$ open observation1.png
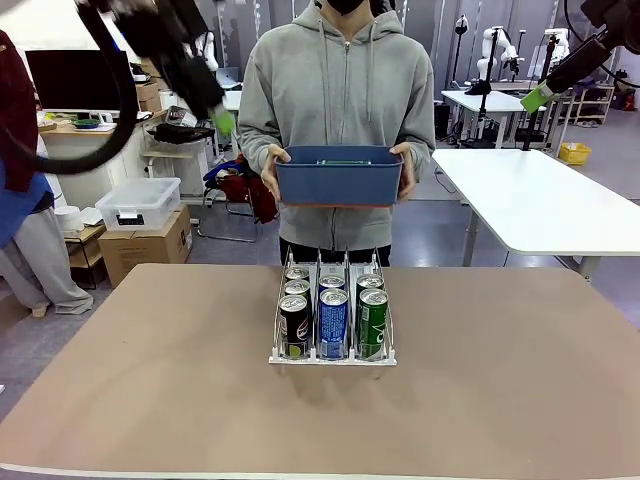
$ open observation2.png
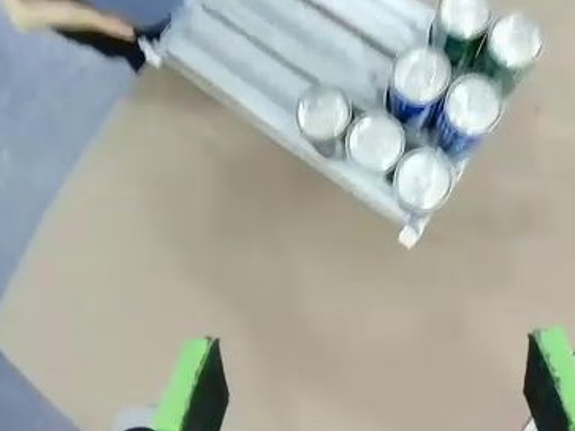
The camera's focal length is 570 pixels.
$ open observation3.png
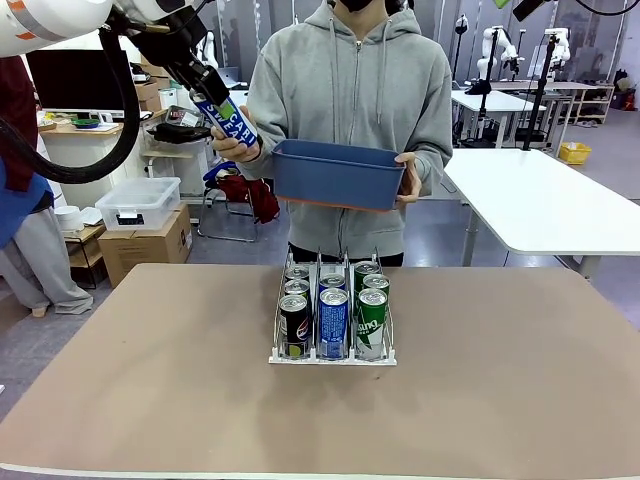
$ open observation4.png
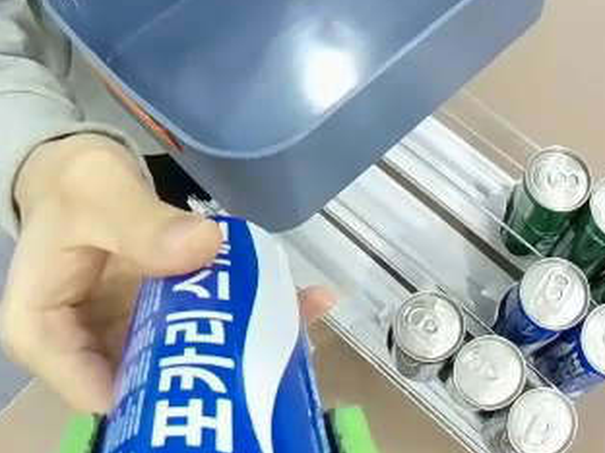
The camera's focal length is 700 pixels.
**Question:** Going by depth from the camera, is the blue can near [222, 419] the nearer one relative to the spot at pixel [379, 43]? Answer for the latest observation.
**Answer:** yes

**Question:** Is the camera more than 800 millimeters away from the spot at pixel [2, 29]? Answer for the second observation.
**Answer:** yes

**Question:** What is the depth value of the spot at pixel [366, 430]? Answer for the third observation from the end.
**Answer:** The camera is 602 millimeters from the spot at pixel [366, 430].

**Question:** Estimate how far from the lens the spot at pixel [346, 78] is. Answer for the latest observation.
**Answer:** That's 434 millimeters.

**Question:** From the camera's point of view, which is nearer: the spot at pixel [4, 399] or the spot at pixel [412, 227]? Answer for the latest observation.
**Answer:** Pretty sure it's the spot at pixel [412, 227].

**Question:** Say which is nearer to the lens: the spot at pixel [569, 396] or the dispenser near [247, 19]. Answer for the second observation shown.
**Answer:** The spot at pixel [569, 396], it seems.

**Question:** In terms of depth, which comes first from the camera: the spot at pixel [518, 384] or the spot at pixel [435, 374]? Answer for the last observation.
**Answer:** That would be the spot at pixel [518, 384].

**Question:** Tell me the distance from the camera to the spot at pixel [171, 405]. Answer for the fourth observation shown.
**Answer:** It's 121 millimeters away.

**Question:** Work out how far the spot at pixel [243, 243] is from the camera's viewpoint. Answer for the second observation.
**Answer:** I'd estimate 634 millimeters.

